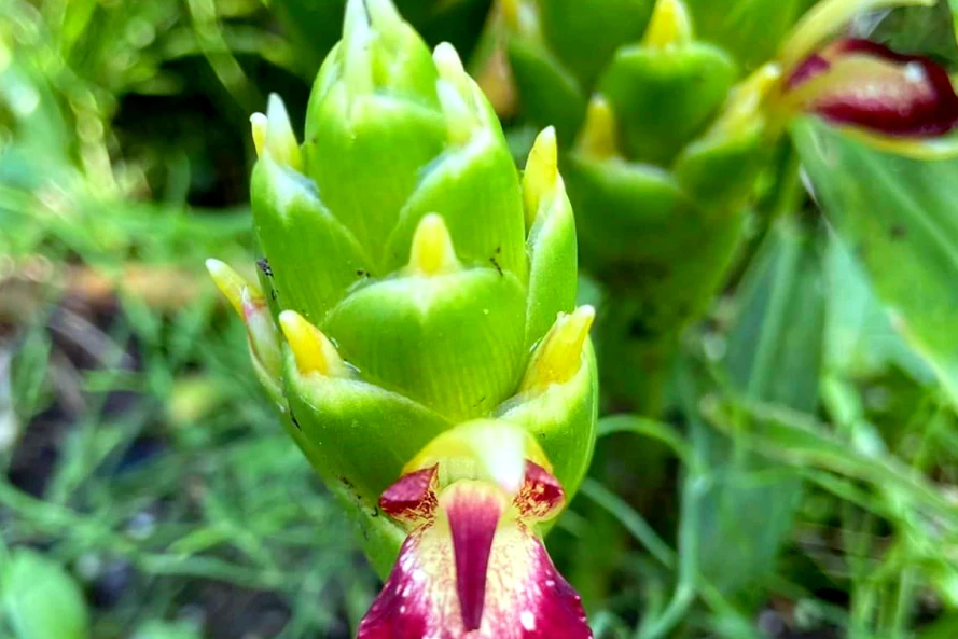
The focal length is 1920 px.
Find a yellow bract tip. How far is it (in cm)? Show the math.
Pixel: (540, 174)
Endpoints: (527, 225), (551, 128)
Size in pixels = √((551 − 527)² + (225 − 128)²) = 100 px
True size ≈ 1.5 cm
Distance = focal length × true size ÷ size in pixels = 1920 × 1.5 ÷ 100 = 28.8 cm
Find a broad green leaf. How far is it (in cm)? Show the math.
Pixel: (774, 377)
Endpoints: (725, 594), (793, 225)
Size in pixels = √((793 − 725)² + (594 − 225)²) = 375 px
True size ≈ 8.5 cm
Distance = focal length × true size ÷ size in pixels = 1920 × 8.5 ÷ 375 = 43.5 cm
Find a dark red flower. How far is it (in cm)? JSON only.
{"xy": [476, 620], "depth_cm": 26.8}
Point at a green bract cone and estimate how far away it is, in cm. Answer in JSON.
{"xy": [412, 271], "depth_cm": 26.3}
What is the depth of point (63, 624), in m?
0.474
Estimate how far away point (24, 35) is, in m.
0.571
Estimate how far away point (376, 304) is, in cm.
26.5
